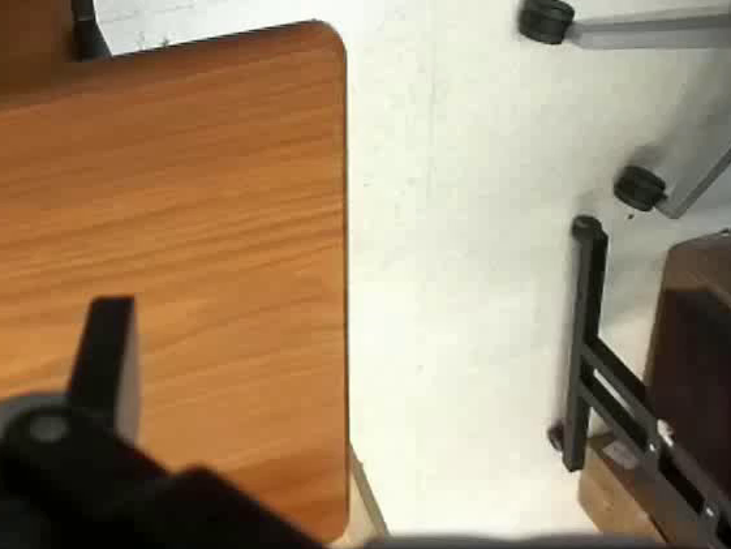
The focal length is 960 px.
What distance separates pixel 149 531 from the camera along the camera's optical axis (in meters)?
0.089

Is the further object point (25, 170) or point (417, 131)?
point (417, 131)

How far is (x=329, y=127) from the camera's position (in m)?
0.432

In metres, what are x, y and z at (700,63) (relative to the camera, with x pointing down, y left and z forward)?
(-0.309, -0.480, 1.450)

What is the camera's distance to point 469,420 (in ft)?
5.674

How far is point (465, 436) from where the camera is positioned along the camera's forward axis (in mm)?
1756

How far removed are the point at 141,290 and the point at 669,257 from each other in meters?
1.351

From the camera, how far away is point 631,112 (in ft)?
4.770

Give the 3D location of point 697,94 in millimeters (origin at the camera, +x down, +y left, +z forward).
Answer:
(-269, -486, 1482)

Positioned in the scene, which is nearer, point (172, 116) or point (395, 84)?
point (172, 116)

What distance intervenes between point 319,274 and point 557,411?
1.391 metres

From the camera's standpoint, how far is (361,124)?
1.285m

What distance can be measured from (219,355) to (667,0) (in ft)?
3.545

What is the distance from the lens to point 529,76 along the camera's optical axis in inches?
52.99

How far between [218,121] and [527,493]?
1638 mm

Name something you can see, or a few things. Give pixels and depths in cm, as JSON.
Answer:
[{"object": "brown wooden table", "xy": [133, 181], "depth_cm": 41.1}]

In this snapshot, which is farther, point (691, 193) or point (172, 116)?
point (691, 193)

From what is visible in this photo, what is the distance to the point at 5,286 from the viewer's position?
1.373 ft
